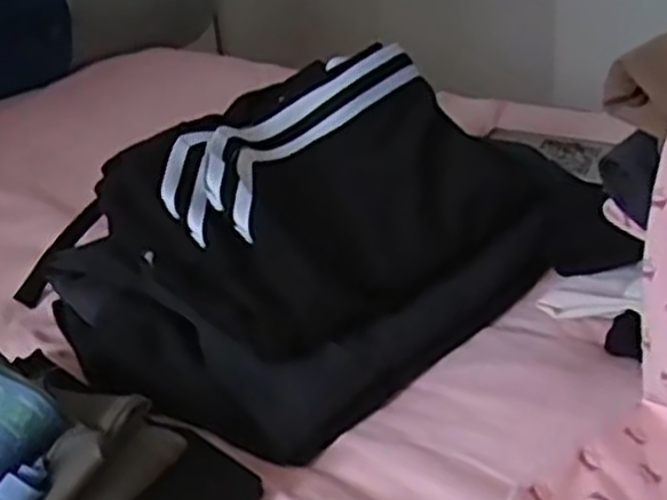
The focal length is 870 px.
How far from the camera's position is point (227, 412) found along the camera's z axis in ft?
1.562

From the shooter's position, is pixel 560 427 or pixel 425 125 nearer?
pixel 560 427

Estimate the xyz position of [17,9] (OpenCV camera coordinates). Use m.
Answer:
(-0.391, -0.298, 1.068)

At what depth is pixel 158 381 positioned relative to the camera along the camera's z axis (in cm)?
48.4

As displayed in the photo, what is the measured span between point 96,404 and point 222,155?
0.615 ft

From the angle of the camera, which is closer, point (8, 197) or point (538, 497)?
point (538, 497)

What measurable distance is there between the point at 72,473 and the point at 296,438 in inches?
5.25

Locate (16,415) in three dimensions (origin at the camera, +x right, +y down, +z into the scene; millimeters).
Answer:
(-142, 74, 387)

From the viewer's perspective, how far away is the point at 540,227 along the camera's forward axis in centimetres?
58.1

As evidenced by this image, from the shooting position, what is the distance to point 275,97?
2.084 ft

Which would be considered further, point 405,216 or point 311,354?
point 405,216

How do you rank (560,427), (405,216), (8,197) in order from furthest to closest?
(8,197) → (405,216) → (560,427)

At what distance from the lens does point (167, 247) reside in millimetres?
537

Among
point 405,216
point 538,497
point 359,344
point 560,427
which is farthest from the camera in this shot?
point 405,216

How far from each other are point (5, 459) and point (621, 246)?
0.400m

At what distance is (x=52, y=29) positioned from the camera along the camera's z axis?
1081 millimetres

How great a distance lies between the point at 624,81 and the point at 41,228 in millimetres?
488

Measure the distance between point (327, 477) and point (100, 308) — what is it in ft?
0.591

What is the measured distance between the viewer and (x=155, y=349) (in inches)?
19.18

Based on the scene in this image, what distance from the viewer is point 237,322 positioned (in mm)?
480

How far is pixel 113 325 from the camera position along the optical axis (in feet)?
1.650

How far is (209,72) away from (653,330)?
74.6 centimetres

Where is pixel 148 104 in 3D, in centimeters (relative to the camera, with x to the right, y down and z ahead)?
(-21.6, -16.9, 100.4)
